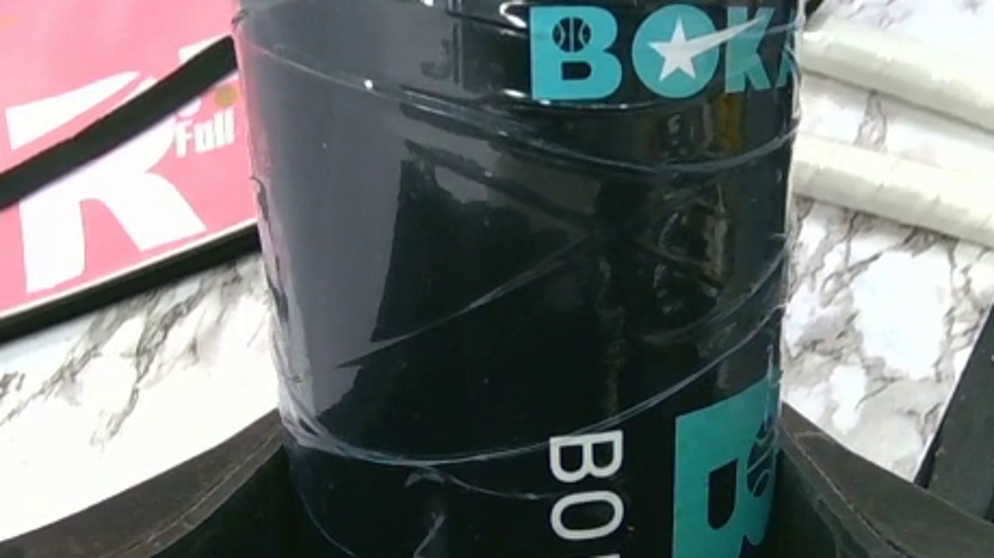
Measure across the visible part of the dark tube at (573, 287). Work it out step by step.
Real span ≈ 5.7 cm
Endpoints: (273, 287), (782, 287)
Span in pixels = 782 - 273 = 509 px
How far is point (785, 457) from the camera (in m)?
0.11
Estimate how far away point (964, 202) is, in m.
0.33
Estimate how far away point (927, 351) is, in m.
0.33
